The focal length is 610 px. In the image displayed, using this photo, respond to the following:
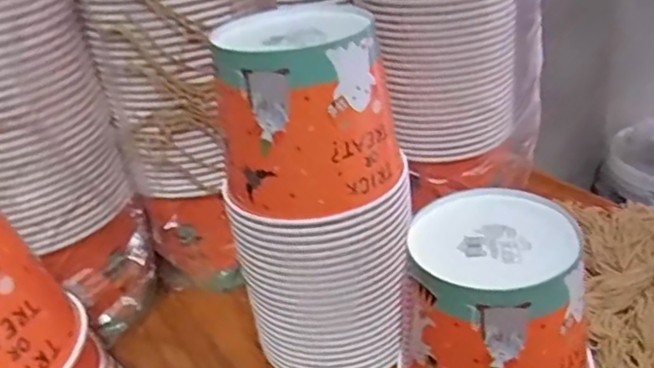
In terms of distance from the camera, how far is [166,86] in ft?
1.887

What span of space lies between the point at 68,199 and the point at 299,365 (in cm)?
26.1

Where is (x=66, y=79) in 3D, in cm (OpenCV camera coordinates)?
(-22.9, -9.2, 56.1)

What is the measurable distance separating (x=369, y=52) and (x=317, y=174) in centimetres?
10.0

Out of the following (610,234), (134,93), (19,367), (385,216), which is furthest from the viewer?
(610,234)

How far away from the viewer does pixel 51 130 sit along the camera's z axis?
1.786 ft

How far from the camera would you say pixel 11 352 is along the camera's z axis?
1.311 ft

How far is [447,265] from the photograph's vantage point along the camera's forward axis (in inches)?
17.03

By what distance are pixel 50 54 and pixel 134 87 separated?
75 mm

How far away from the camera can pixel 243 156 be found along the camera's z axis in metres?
0.479

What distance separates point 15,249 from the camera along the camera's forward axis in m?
0.421

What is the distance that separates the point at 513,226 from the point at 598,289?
0.171 metres

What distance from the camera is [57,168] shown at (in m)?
0.565

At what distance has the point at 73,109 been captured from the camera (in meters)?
0.574

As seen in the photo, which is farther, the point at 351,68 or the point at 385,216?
the point at 385,216

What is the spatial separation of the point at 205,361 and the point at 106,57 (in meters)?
0.302

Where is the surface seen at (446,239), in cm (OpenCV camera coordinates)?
(9.3, 4.3, 46.8)

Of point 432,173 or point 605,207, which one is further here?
point 605,207

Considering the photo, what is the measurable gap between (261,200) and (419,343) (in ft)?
0.540

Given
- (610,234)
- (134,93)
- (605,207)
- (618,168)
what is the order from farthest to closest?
(618,168) → (605,207) → (610,234) → (134,93)

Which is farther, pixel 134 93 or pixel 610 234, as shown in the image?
pixel 610 234

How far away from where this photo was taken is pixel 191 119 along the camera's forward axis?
592mm

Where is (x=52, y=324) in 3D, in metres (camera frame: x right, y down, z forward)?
(-0.185, 0.095, 0.429)
